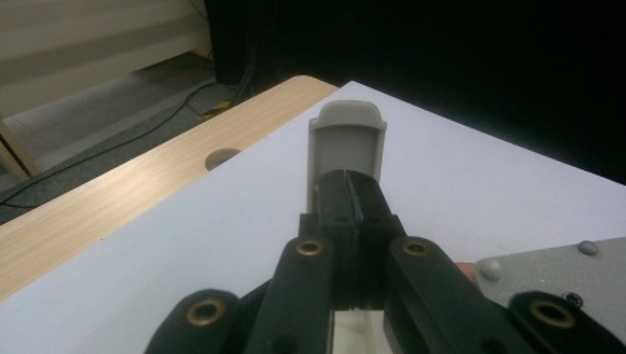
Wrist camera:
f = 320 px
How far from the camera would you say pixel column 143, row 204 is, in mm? About 330 mm
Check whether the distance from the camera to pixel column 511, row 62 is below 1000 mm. Yes
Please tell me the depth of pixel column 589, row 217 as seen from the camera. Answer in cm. About 32.9 cm
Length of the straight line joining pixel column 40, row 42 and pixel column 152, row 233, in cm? About 118.3 cm
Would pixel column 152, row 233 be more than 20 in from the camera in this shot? No
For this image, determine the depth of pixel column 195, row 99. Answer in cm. About 164.5 cm
